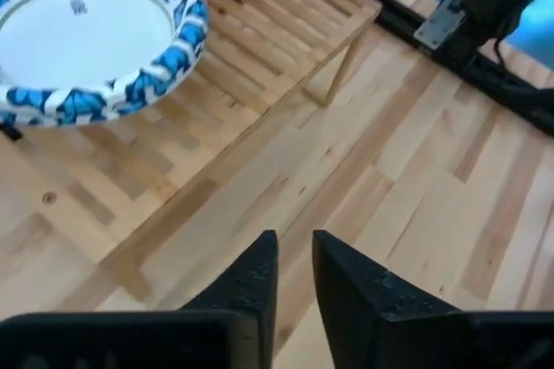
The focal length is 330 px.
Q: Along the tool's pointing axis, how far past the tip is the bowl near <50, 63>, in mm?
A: 165 mm along the approach axis.
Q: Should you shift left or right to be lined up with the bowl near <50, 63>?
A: Pretty sure it's left.
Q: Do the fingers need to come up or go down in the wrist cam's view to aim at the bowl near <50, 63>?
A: Go up.
